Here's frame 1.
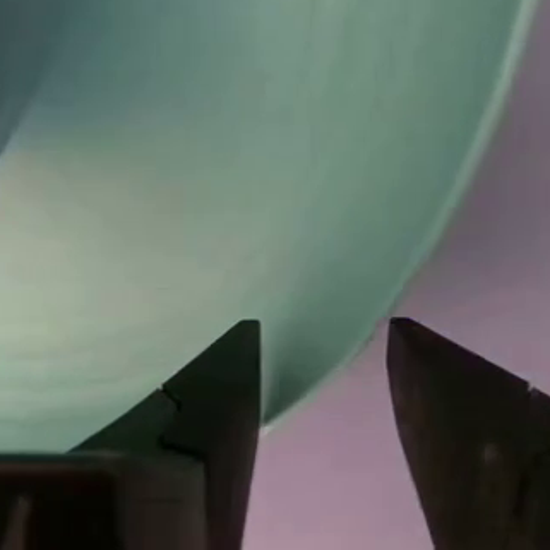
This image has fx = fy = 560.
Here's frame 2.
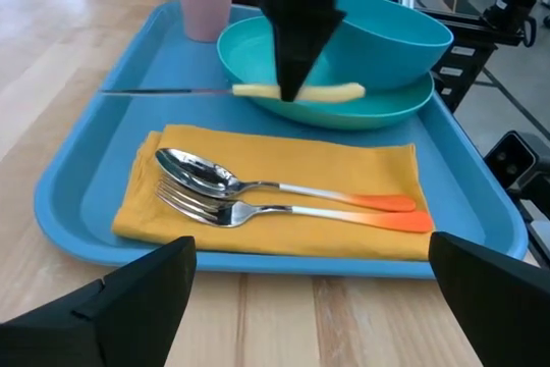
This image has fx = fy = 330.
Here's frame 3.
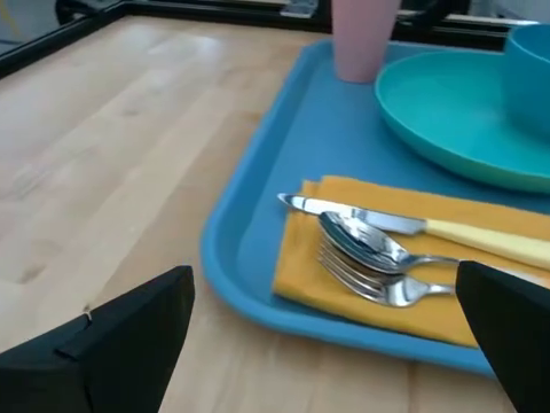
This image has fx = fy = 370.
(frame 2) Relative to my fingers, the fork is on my left.
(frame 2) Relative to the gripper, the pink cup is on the left.
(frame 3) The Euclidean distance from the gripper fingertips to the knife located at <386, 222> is 0.17 metres.
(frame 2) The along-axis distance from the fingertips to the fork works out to 0.12 metres.
